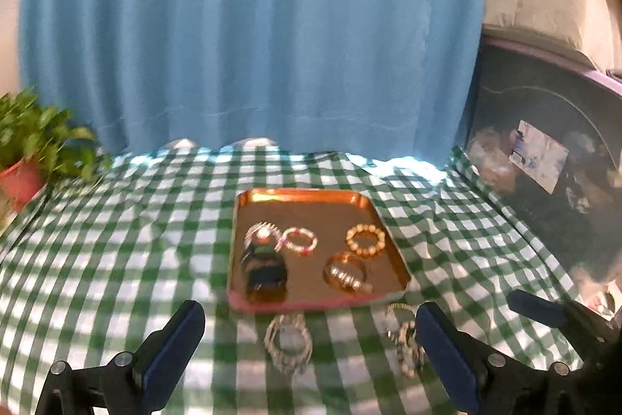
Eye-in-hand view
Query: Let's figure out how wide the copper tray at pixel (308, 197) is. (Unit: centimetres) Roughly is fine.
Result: about 26 centimetres
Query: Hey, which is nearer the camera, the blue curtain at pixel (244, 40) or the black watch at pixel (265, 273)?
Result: the black watch
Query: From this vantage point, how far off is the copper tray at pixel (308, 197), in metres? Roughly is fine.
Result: about 0.52 metres
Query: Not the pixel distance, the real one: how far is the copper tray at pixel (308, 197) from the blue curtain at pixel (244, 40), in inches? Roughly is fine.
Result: about 15 inches
